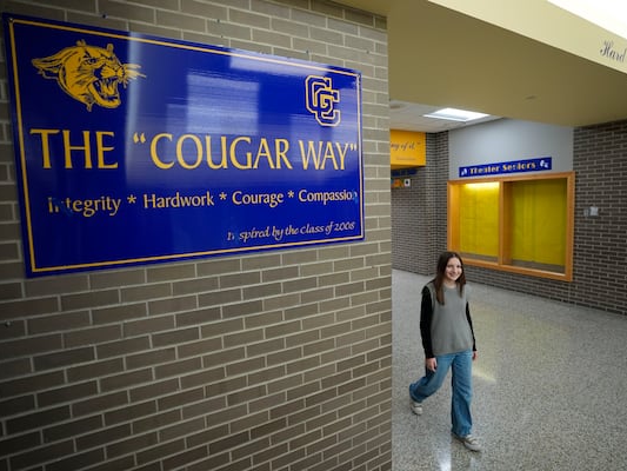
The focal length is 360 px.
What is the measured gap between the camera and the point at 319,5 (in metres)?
2.13

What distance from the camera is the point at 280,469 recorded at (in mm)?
2153

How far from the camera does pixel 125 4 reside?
1.62 meters

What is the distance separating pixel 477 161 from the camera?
8189 mm

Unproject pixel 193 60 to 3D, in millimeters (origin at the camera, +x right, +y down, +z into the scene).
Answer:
(-594, -863, 1768)

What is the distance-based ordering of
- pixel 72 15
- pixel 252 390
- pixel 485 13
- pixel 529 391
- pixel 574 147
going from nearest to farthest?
pixel 72 15 < pixel 252 390 < pixel 485 13 < pixel 529 391 < pixel 574 147

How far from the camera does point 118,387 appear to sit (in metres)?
1.68

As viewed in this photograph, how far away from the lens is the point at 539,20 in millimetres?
2812

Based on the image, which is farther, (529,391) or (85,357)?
(529,391)

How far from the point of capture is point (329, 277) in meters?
2.24

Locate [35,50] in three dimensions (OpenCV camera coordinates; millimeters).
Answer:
(-1139, -760, 1462)

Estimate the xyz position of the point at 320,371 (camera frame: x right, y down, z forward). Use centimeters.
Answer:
(4, 85, 225)

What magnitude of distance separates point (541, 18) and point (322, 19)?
1908 millimetres

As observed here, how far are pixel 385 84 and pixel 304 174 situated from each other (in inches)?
35.8

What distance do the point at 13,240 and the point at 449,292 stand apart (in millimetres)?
2767

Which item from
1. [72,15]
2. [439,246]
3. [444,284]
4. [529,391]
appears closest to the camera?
[72,15]

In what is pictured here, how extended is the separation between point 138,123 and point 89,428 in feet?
4.67

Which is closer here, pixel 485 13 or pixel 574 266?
pixel 485 13

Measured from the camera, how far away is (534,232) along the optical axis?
7.67 metres

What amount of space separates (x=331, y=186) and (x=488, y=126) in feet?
23.3

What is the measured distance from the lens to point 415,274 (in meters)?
9.61

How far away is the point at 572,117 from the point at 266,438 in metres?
6.51

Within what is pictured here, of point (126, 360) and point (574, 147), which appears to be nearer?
point (126, 360)
